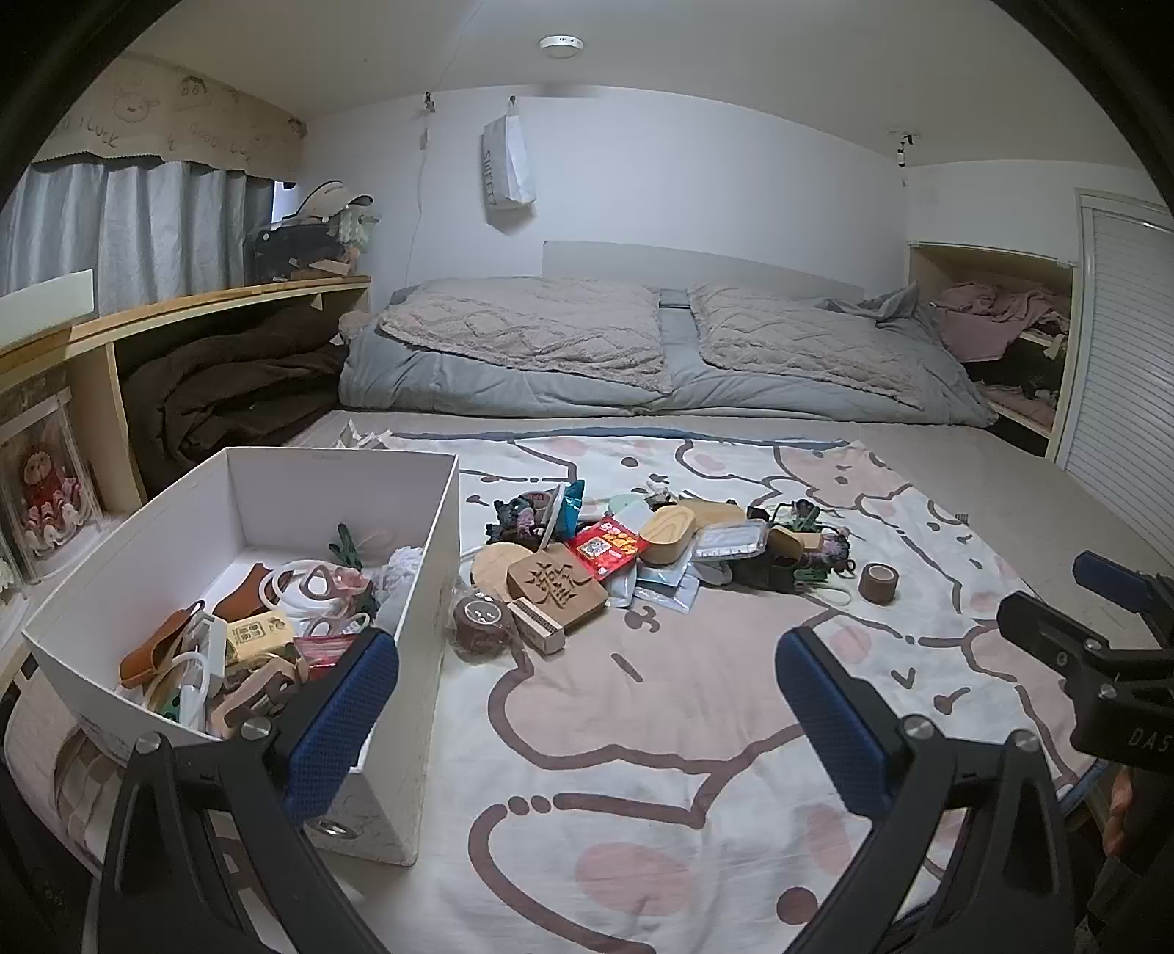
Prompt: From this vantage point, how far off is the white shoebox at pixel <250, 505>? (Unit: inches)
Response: 15 inches.

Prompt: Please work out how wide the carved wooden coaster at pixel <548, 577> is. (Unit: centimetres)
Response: 8 centimetres.

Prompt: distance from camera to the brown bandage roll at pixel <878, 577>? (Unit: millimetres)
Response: 384 millimetres.

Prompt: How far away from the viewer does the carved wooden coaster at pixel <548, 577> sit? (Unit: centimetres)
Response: 39 centimetres.

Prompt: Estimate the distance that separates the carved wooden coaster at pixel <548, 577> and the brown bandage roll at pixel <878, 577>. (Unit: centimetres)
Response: 33 centimetres.

